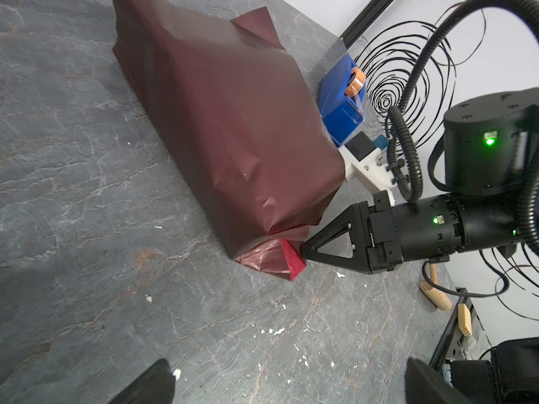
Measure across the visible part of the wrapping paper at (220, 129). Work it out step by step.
Real size ≈ 15.0 cm
Endpoints: (172, 157), (304, 82)
Size in pixels = √((304 - 172)² + (157 - 82)²) = 152 px
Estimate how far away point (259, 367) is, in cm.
21.7
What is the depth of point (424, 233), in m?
0.227
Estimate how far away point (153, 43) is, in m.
0.184
